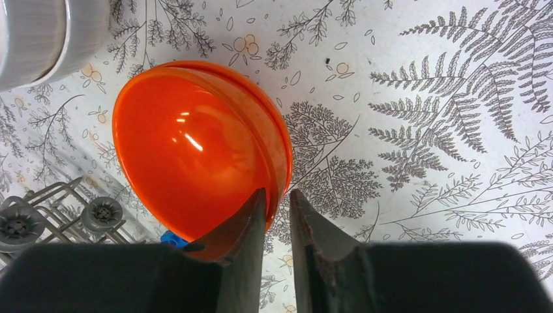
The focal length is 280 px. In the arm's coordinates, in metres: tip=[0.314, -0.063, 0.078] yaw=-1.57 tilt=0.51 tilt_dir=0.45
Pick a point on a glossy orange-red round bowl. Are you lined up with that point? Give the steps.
Glossy orange-red round bowl: at (202, 138)
Spot straight below the gripper: (301, 144)
Offset right in the image: about -0.062 m
Offset up in the image: about 0.013 m
Image right, in the arm's axes = (cos(yaw), sin(yaw)) = (cos(-1.57), sin(-1.57)) = (0.001, -1.000)
Image up, in the arm's axes = (-sin(yaw), cos(yaw)) = (1.000, 0.001)
Move = offset right * image right + offset up * image up = -0.062 * (0.001, -1.000) + 0.013 * (1.000, 0.001) = (0.013, 0.062) m
Target = tip + move = (0.314, -0.063) + (0.013, 0.062) = (0.327, -0.001) m
Distance to move = sqrt(0.013^2 + 0.062^2) = 0.063 m
Lined up (within 0.02 m)? 0.063 >= 0.02, so no
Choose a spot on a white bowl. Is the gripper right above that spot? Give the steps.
White bowl: at (31, 17)
Spot straight below the gripper: (301, 144)
Offset right in the image: about -0.114 m
Offset up in the image: about 0.085 m
Image right, in the arm's axes = (cos(yaw), sin(yaw)) = (cos(-1.57), sin(-1.57)) = (0.001, -1.000)
Image up, in the arm's axes = (-sin(yaw), cos(yaw)) = (1.000, 0.001)
Move = offset right * image right + offset up * image up = -0.114 * (0.001, -1.000) + 0.085 * (1.000, 0.001) = (0.085, 0.114) m
Target = tip + move = (0.314, -0.063) + (0.085, 0.114) = (0.399, 0.051) m
Distance to move = sqrt(0.085^2 + 0.114^2) = 0.142 m
Lined up (within 0.02 m)? 0.142 >= 0.02, so no
